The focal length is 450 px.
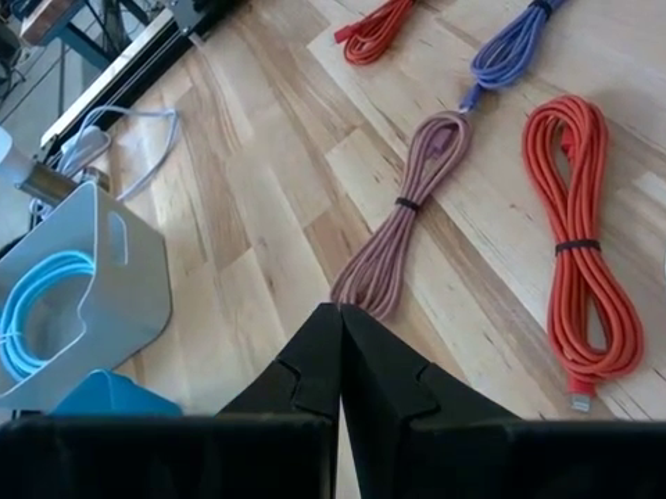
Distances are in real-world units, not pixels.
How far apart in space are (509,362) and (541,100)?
0.16 metres

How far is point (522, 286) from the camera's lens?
0.794 ft

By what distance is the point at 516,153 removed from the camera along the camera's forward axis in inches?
10.91

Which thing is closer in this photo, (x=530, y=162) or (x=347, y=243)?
(x=530, y=162)

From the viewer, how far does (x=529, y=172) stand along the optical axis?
259 millimetres

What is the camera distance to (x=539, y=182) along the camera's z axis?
0.829 ft

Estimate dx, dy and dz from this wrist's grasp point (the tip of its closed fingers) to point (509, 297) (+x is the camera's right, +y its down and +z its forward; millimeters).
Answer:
(90, 5, 133)

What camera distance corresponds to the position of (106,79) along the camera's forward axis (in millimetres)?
678

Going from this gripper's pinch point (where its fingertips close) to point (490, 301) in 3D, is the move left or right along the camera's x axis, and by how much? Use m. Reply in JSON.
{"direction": "right", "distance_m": 0.081}

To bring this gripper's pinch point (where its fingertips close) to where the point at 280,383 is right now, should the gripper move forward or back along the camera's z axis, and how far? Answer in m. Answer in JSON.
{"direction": "back", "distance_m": 0.043}

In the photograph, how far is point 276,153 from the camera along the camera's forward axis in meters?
0.40

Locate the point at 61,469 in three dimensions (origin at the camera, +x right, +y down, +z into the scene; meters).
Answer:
(-0.021, 0.017, 0.033)

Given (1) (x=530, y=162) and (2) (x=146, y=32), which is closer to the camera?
(1) (x=530, y=162)

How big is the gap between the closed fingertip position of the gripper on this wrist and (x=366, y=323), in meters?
0.02

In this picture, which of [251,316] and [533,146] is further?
[251,316]

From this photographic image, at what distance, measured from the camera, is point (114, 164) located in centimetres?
56.8

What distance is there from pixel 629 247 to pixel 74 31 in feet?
5.58

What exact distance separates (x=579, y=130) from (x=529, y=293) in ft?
0.30

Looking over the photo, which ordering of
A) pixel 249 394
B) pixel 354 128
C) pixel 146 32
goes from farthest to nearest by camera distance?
pixel 146 32 → pixel 354 128 → pixel 249 394

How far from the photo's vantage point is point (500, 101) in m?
0.30

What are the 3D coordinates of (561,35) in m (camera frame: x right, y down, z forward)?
(0.146, -0.137, 0.296)

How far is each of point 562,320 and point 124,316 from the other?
298mm

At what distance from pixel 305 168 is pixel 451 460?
33.6 cm

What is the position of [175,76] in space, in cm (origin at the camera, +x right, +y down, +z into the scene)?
(-20.9, -22.9, 58.4)

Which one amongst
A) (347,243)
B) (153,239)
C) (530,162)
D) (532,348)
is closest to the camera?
(532,348)

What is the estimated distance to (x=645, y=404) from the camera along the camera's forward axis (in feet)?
0.64

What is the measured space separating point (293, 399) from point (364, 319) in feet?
0.12
